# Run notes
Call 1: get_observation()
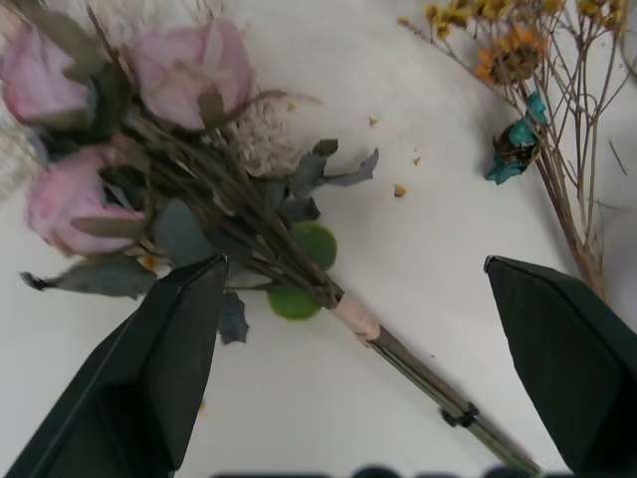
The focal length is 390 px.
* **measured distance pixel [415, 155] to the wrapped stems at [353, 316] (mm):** 90
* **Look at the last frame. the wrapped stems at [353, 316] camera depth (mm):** 194
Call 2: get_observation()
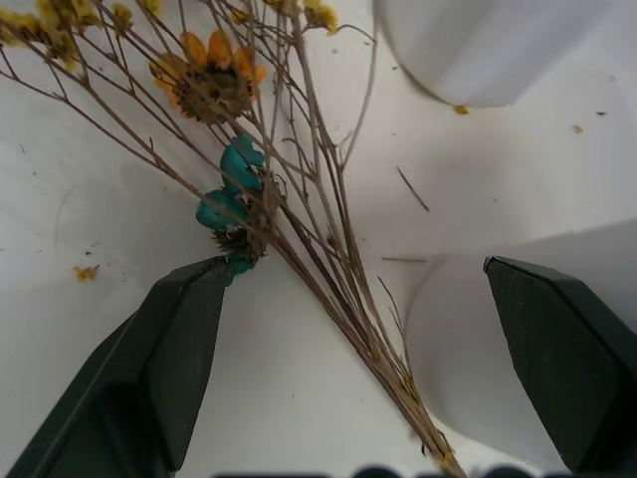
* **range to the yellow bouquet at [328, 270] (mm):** 152
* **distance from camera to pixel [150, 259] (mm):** 132
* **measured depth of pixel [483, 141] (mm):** 193
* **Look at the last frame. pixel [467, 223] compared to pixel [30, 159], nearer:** pixel [30, 159]
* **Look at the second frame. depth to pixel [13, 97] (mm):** 124
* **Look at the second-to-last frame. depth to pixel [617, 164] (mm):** 226
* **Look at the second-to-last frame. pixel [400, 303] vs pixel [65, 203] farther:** pixel [400, 303]
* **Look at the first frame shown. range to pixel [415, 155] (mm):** 208
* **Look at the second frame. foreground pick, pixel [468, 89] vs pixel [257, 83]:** pixel [257, 83]
